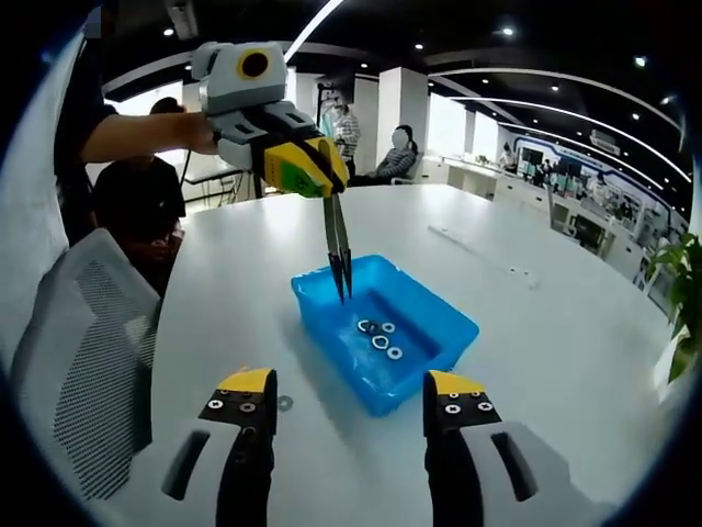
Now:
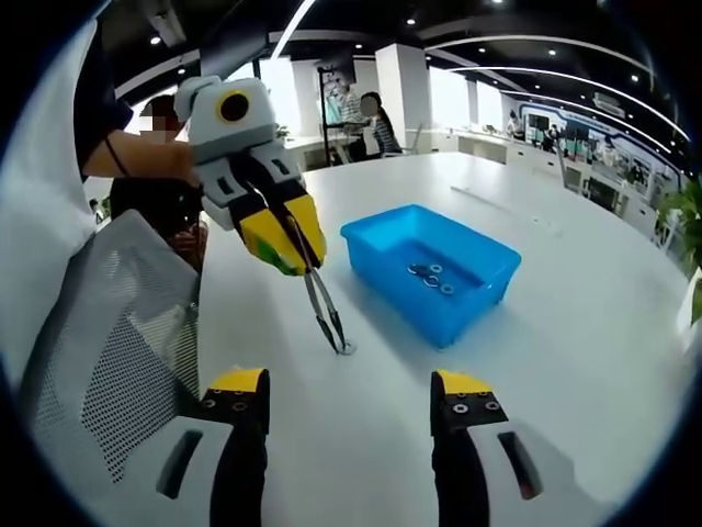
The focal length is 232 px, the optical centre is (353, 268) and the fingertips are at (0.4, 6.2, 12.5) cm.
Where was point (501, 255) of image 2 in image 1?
[458, 325]
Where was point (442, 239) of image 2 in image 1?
[401, 296]
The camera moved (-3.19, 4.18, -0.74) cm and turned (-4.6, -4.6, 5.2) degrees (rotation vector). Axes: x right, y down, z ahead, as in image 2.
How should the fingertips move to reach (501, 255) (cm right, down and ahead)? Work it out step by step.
Same point in image 1: (458, 325)
Lens distortion: too large to triangulate
Estimated depth ≈ 20.5 cm
Right of the camera ≈ 15.4 cm
Down from the camera ≈ -1.4 cm
From the fingertips = (right, down, depth) - fingertips = (15.4, -1.4, 20.5) - (0.4, 6.2, 12.5) = (15.0, -7.6, 8.0) cm
Is that point where the fingertips would close? no
